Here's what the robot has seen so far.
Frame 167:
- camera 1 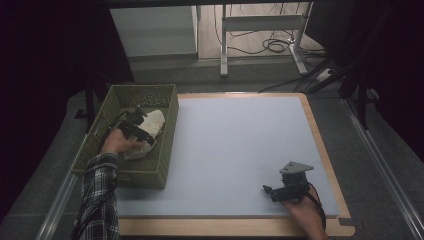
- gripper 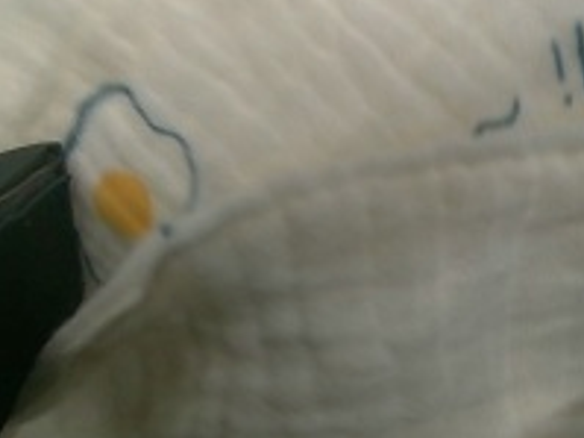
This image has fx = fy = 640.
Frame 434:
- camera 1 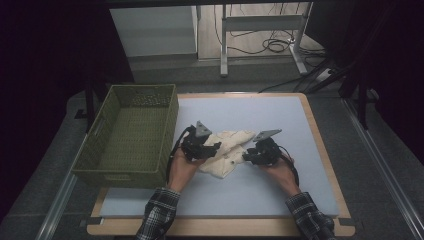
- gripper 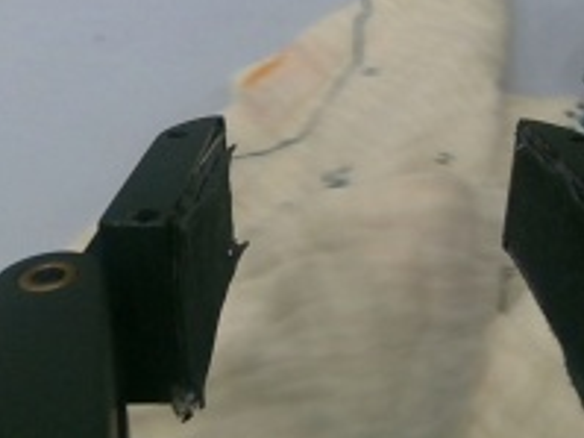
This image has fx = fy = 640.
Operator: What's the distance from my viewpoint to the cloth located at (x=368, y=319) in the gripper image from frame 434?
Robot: Roughly 17.4 centimetres.
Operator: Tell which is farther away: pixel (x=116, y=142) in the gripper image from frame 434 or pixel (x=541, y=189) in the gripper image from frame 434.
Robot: Pixel (x=116, y=142) in the gripper image from frame 434.
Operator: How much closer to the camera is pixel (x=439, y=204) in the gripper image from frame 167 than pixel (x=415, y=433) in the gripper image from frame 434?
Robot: 7.6 centimetres.
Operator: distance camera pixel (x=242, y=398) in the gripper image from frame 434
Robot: Roughly 16.9 centimetres.
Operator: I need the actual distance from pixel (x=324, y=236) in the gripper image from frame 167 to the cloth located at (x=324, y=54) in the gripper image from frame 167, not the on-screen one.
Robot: Roughly 2.6 centimetres.
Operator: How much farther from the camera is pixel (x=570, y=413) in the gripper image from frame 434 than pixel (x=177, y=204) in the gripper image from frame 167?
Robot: 7.5 centimetres.
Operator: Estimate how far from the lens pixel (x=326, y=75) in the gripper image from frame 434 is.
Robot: Roughly 22.9 centimetres.
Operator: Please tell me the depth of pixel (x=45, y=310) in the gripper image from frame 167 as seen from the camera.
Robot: Roughly 8.9 centimetres.
